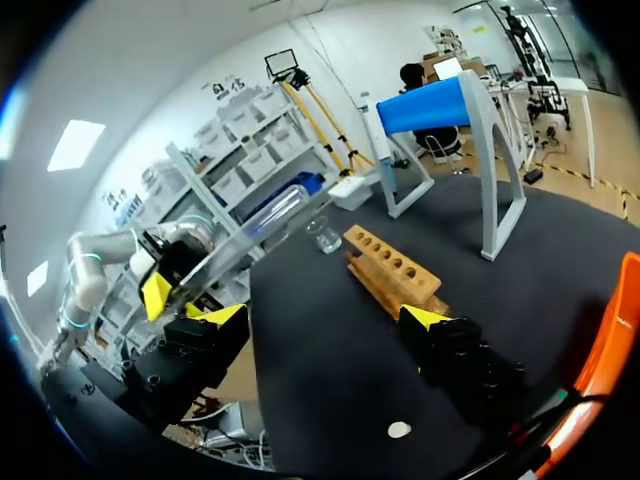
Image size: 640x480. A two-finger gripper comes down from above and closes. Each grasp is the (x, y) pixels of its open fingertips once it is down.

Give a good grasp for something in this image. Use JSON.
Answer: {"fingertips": [[381, 285], [403, 253]]}

